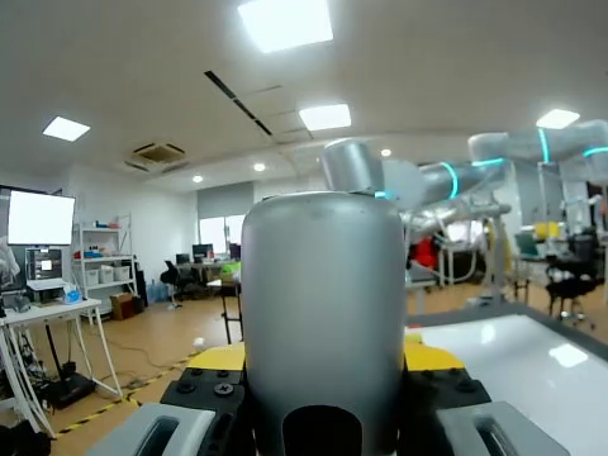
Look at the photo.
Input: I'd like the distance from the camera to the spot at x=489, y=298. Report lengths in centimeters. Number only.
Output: 203.1
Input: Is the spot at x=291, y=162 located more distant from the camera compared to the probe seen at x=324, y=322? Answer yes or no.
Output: yes
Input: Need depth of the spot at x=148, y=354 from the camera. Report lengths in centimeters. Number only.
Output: 222.9
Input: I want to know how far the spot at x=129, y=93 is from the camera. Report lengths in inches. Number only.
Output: 80.1
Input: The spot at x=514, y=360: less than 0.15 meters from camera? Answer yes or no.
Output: no
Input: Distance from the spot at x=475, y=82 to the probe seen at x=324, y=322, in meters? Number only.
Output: 3.305
